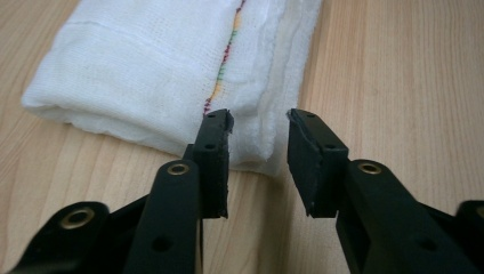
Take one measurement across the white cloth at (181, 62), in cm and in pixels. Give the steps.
Physical span: about 13.0 cm
Endpoints: (57, 34), (298, 89)
Apparent span = sqrt((298 - 57)^2 + (89 - 34)^2) = 247 px
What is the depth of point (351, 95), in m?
0.136
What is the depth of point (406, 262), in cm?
4.6
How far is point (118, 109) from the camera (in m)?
0.117
